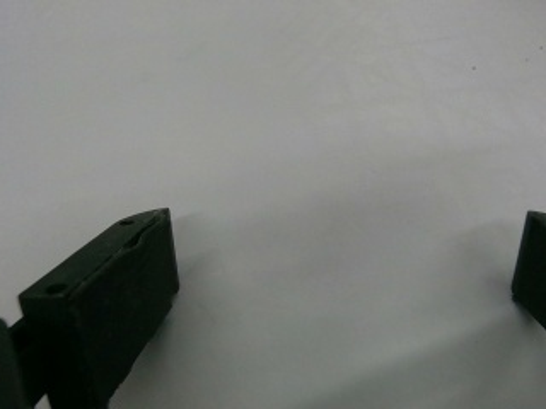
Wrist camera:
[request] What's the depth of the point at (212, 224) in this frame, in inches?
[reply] 5.3
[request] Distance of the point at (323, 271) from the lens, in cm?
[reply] 12.9
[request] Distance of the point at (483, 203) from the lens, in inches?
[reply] 5.8
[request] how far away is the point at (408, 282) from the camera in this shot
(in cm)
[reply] 12.8
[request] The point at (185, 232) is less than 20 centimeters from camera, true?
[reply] yes
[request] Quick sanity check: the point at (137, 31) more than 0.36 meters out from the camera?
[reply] no
